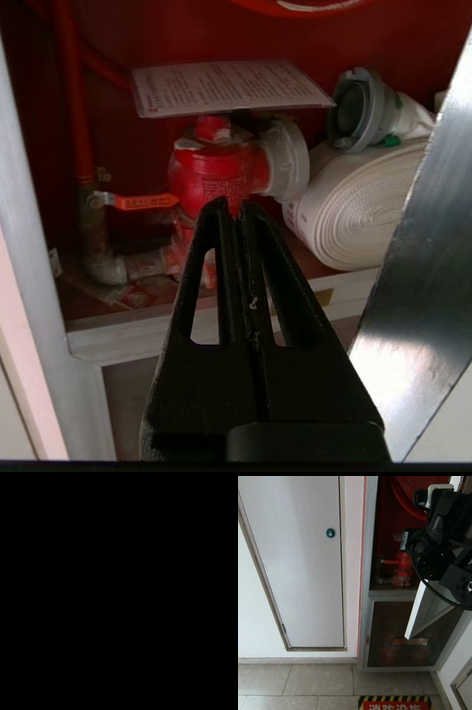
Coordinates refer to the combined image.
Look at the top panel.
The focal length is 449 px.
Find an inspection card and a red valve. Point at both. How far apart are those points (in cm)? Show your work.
Inspection card: pixel (229, 86), depth ≈ 48.8 cm
Red valve: pixel (211, 172), depth ≈ 52.6 cm
Offset across the image ≈ 9.2 cm
Depth offset = 52.6 − 48.8 = 3.8 cm
Total distance = √(offset across the image² + depth offset²) = √(9.2² + 3.8²) = 10.0 cm
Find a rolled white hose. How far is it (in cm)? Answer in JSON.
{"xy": [359, 211], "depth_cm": 62.4}
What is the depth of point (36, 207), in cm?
43.9
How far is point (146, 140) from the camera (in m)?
0.614
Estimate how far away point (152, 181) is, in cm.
65.1
